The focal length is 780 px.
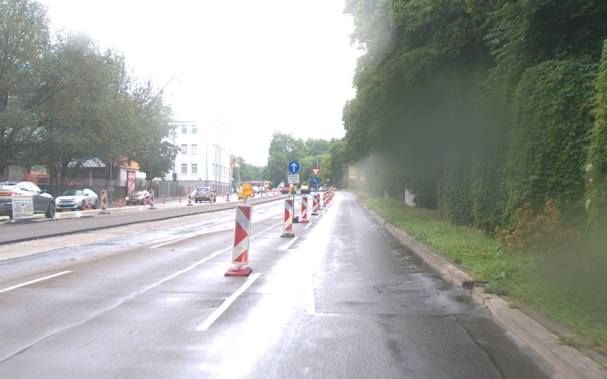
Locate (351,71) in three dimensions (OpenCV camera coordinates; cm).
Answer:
(284, -664, 4592)

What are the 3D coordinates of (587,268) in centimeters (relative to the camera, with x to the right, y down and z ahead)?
(480, 127, 1286)

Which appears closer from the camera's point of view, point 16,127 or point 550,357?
point 550,357

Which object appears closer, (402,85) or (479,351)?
(479,351)

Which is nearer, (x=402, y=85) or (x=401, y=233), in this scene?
(x=401, y=233)

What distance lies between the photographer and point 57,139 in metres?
60.6

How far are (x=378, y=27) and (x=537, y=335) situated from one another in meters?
25.7

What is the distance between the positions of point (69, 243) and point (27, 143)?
1505 inches

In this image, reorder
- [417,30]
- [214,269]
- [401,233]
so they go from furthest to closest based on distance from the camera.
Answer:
[417,30], [401,233], [214,269]

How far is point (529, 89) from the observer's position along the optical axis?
18.0 metres

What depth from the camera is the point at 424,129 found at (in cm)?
3511

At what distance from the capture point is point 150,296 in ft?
37.3

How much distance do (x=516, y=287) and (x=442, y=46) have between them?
17.4m

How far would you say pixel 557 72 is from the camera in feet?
58.1

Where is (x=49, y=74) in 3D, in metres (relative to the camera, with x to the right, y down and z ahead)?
(-19.29, -8.35, 60.84)

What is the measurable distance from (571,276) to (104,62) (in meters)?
60.2

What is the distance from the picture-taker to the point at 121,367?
22.6 ft

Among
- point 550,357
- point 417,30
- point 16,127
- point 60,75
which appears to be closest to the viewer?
point 550,357

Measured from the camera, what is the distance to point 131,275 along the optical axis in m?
14.4

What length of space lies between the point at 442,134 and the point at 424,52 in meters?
5.36

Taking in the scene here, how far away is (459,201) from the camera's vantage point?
29.0m

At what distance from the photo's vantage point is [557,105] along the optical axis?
17471mm

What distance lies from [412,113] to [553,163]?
15.5m
